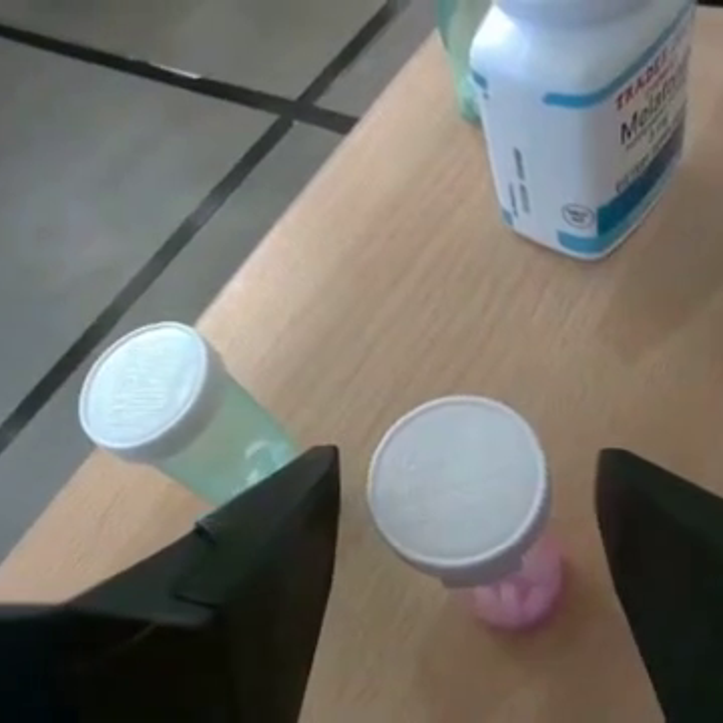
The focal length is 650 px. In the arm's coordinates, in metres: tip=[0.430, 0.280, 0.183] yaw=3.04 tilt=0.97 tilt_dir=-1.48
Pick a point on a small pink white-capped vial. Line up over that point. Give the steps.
Small pink white-capped vial: pixel (460, 495)
Where the gripper would land: (481, 480)
Gap right in the image ≈ 0.000 m
Gap up in the image ≈ -0.009 m
Image right, in the arm's axes = (cos(yaw), sin(yaw)) = (cos(3.04), sin(3.04)) = (-0.995, 0.101)
Image up, in the arm's axes = (-sin(yaw), cos(yaw)) = (-0.101, -0.995)
Move = gap right × image right + gap up × image up = 0.000 × (-0.995, 0.101) + (-0.009) × (-0.101, -0.995) = (0.001, 0.009) m
New position = tip + move = (0.430, 0.280) + (0.001, 0.009) = (0.431, 0.289) m
Distance to move = √(0.001² + 0.009²) = 0.009 m
Lined up before the move (within 0.02 m)? 0.009 < 0.02, so yes
